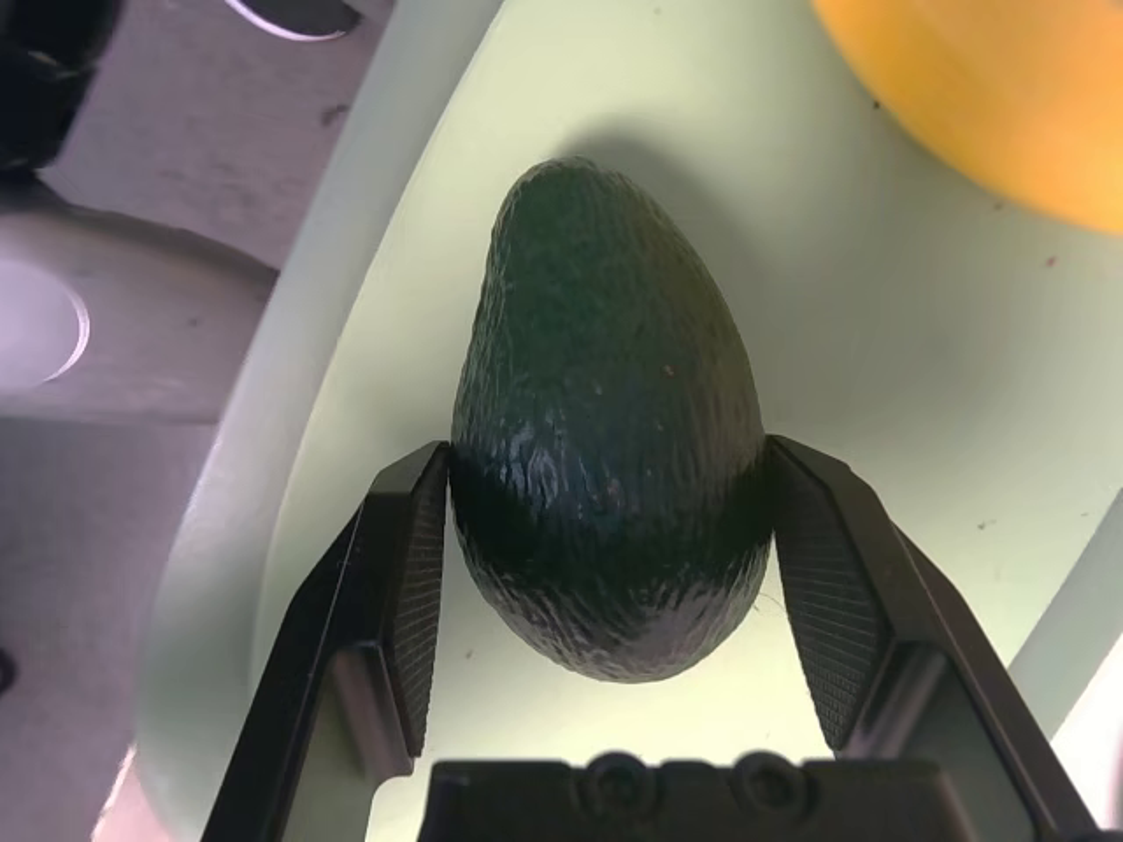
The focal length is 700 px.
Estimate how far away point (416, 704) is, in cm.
9.4
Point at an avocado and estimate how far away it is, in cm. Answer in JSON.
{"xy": [615, 525], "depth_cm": 10.4}
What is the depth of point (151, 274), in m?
0.292
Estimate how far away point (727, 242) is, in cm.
15.4
